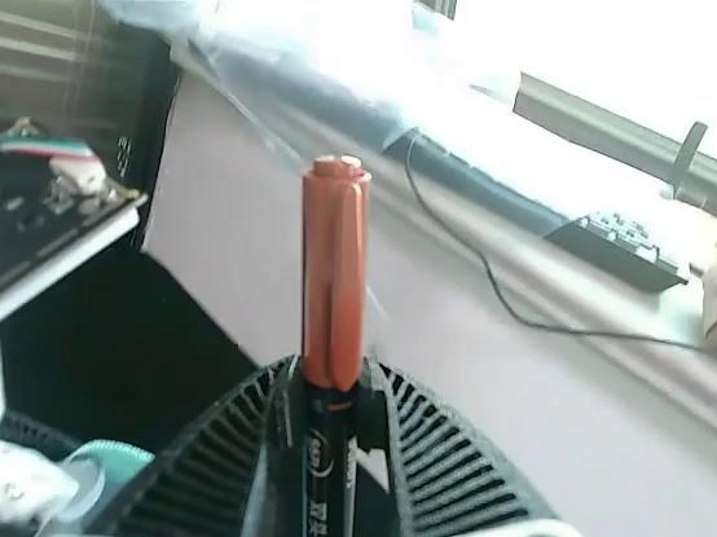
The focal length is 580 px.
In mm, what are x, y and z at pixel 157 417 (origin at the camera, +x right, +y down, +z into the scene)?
(-174, 129, 510)

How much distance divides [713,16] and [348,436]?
0.64 m

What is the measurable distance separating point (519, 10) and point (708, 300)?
0.48 m

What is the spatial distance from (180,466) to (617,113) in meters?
0.65

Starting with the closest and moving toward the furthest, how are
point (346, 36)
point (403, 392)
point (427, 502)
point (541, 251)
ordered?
point (427, 502), point (403, 392), point (541, 251), point (346, 36)

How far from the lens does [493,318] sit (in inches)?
16.06

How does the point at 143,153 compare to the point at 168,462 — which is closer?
the point at 168,462

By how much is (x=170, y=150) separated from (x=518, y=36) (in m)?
0.43

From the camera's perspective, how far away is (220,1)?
46.2cm

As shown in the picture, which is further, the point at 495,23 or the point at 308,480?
the point at 495,23

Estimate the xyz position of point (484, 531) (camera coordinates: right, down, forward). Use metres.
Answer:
(0.018, 0.037, 0.082)

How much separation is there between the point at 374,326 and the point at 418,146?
159mm

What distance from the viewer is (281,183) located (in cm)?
53.0

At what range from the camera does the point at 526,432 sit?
0.41 metres

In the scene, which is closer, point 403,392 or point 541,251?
point 403,392

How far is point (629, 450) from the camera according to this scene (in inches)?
14.32

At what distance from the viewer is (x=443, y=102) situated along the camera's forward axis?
1.424 ft

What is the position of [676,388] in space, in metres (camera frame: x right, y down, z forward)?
(0.182, 0.069, 0.329)

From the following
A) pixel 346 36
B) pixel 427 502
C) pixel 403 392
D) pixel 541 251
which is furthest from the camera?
pixel 346 36

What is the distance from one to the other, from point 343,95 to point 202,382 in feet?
1.00

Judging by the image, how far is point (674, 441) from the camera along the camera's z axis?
34.5 cm

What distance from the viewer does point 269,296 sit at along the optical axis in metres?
0.57

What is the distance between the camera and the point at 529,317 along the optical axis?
1.258 feet
